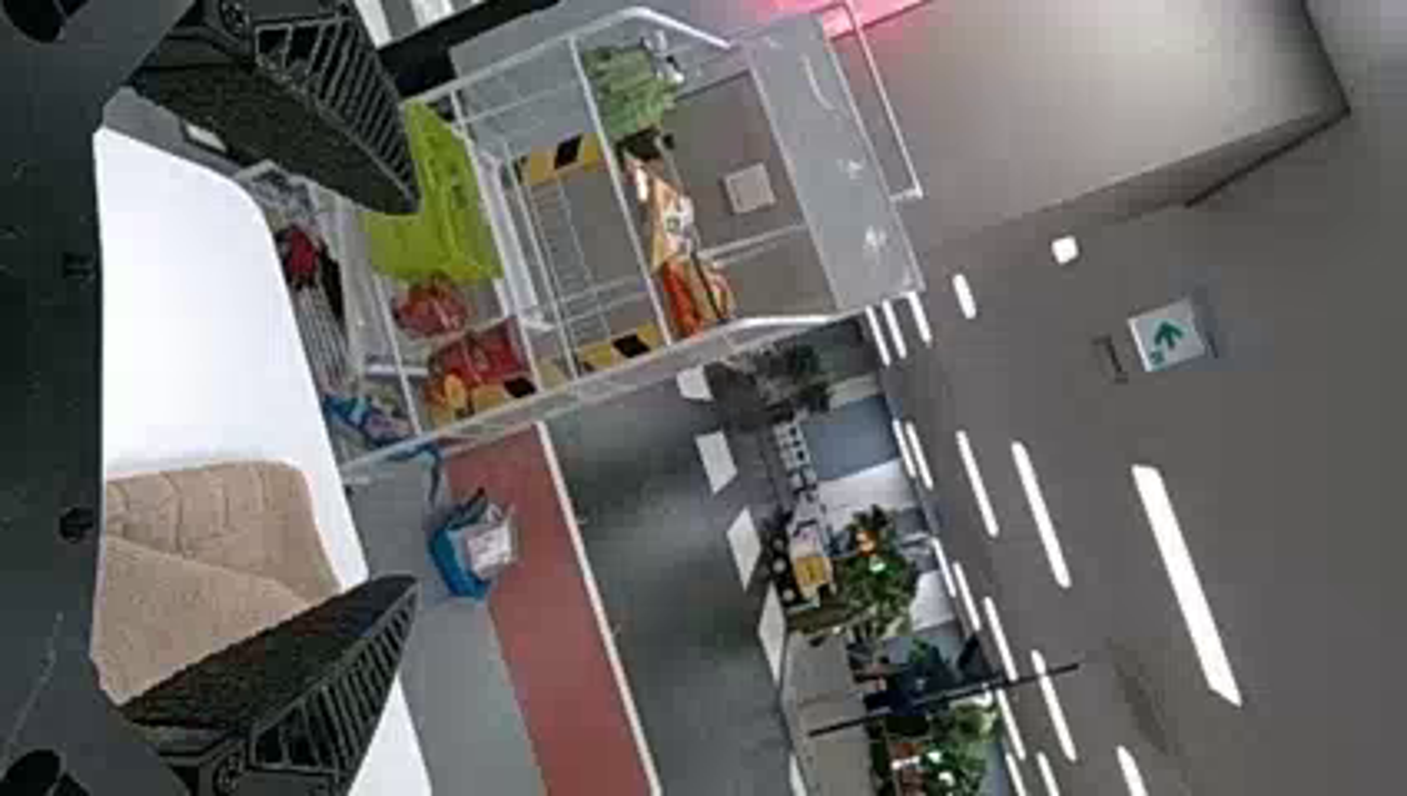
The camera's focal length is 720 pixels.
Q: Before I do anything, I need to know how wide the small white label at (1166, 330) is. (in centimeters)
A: ~23.4 centimeters
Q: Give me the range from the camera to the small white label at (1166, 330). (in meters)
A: ~2.809 meters
